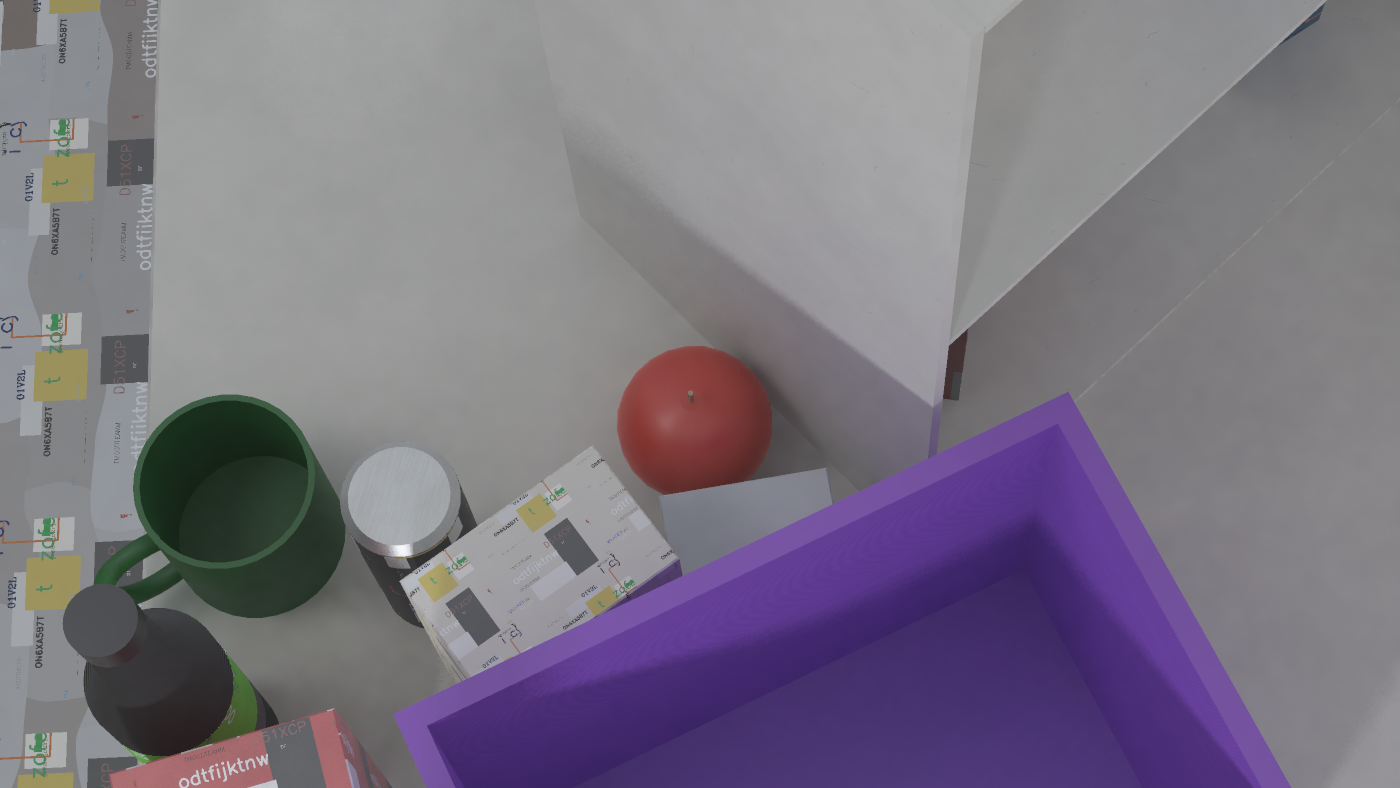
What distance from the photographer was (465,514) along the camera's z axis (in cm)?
125.8

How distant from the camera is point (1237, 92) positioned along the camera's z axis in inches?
56.12

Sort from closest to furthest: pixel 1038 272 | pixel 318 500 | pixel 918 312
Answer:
pixel 918 312
pixel 318 500
pixel 1038 272

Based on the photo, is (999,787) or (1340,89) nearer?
(999,787)

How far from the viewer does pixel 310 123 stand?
1.45m

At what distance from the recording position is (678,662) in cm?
120.9

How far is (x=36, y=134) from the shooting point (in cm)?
216.5

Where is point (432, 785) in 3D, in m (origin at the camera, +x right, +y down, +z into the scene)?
(-0.104, 0.153, 1.109)

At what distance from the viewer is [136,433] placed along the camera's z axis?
81.96 inches

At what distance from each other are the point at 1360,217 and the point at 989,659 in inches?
11.55

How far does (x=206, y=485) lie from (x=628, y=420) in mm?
215

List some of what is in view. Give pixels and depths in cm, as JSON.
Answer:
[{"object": "bottle", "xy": [158, 676], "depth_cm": 117.1}, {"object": "mug", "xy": [233, 510], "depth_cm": 137.7}]

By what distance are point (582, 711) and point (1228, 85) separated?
0.37 meters

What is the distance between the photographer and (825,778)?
132.2 cm

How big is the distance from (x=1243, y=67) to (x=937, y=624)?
335mm

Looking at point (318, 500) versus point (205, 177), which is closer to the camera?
point (318, 500)

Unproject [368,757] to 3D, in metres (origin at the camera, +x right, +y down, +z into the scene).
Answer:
(-0.145, 0.159, 1.245)

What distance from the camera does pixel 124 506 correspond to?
2064 millimetres
